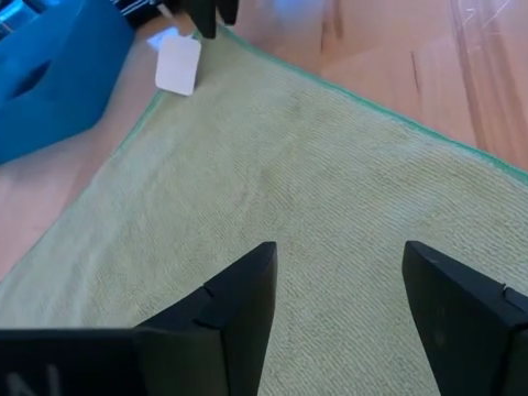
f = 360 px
Q1. What's the actual width across the small white tag at (179, 48) in cm? Use a full sentence.
A1. Width-wise, the small white tag at (179, 48) comes in at 3.5 centimetres.

Q2. how far away is the small white tag at (179, 48) from the green towel at (263, 160)
Report lengths in cm. Reply in plain English.
A2. Straight-line distance, the green towel at (263, 160) to the small white tag at (179, 48): 16.6 centimetres.

Q3. Say which is more distant from the camera: the small white tag at (179, 48) or the green towel. Use a full sentence.
A3. Checking the small white tag at (179, 48) against the green towel, the farther from the camera turns out to be the small white tag.

Q4. Guess the length of the small white tag at (179, 48). Report lengths in cm. Use a full sentence.
A4. The estimate for the length of the small white tag at (179, 48) is 5.1 centimetres.

